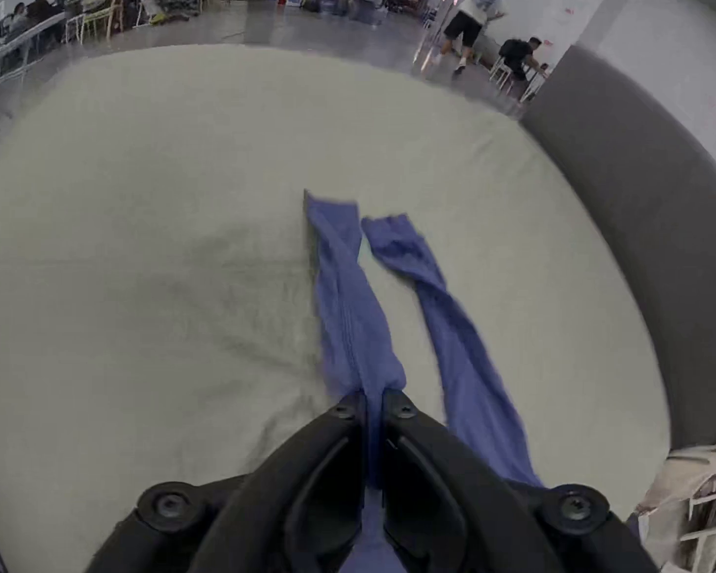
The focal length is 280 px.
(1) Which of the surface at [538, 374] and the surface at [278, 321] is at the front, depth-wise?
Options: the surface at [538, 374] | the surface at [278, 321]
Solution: the surface at [278, 321]
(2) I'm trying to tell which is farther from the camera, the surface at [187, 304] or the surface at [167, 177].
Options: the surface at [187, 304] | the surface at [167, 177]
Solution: the surface at [167, 177]
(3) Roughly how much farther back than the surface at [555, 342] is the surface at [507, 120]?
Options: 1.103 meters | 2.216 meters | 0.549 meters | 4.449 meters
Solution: 0.549 meters
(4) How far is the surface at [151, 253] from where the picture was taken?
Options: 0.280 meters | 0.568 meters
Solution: 0.280 meters
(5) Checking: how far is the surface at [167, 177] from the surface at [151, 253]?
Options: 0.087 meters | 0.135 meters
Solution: 0.135 meters
